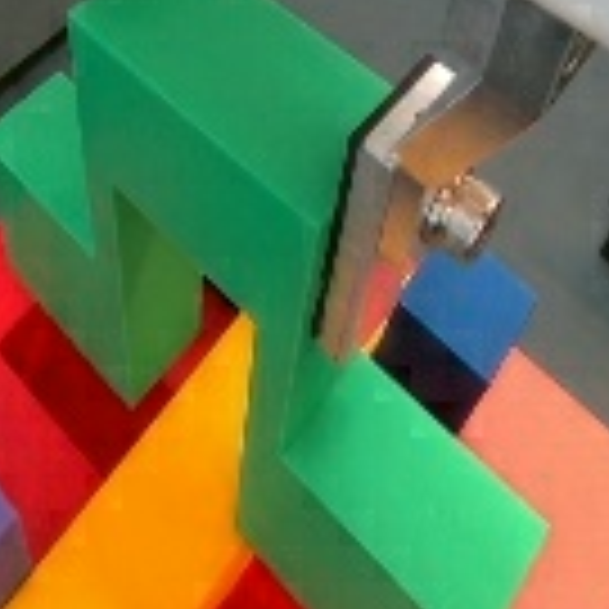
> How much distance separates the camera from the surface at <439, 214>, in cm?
11.1 cm, roughly.
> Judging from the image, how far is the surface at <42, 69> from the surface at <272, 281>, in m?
Just about 0.286 m.
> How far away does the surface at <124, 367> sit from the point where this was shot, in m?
The depth is 0.201 m.
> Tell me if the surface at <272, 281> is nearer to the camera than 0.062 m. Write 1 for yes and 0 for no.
0
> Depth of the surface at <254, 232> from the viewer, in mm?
Estimated at 128 mm.
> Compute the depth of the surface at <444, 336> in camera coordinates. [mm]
About 202 mm.
